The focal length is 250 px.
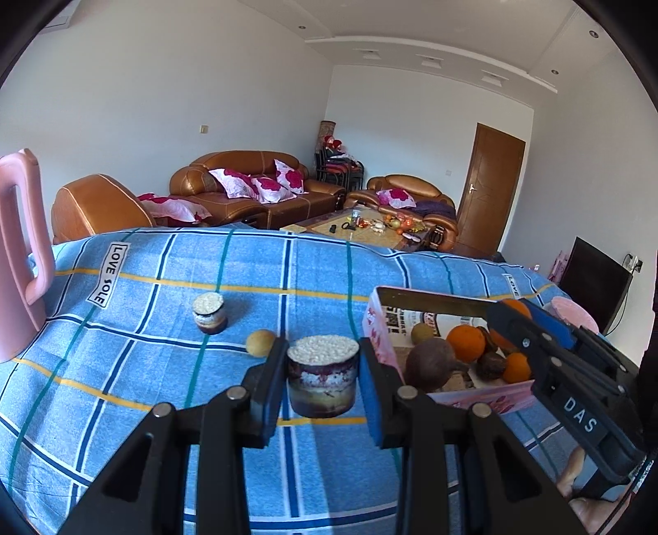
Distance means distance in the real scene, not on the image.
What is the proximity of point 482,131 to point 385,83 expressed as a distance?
180.7 cm

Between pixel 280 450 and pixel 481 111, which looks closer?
pixel 280 450

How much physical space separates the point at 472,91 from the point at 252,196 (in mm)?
3934

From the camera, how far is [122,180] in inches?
59.35

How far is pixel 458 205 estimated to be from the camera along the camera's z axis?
140.89 inches

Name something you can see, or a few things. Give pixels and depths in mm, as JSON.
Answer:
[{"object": "layered jar", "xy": [322, 381], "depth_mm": 98}]

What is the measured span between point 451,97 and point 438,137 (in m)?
0.805

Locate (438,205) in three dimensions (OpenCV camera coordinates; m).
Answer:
(1.621, -1.058, 3.115)

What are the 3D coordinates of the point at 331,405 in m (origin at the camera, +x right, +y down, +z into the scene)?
(0.004, 0.053, 0.098)

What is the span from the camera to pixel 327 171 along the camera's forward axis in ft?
12.008

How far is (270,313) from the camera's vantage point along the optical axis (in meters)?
0.273

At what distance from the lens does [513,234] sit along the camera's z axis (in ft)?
10.260

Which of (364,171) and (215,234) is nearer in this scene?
(215,234)

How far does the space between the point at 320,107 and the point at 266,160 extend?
1.886m

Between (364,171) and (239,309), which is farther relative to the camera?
(364,171)

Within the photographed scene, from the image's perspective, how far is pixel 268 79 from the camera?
240.8 cm

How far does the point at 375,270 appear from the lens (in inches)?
12.70

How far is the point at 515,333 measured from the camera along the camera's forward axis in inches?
4.33
